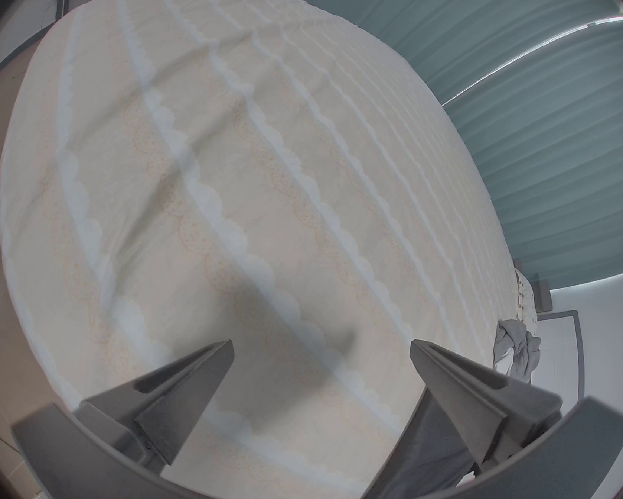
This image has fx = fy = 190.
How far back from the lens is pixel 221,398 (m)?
~0.09 m

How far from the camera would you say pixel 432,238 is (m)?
~0.25 m

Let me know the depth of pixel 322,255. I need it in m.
~0.15 m

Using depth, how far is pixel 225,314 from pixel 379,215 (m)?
~0.17 m

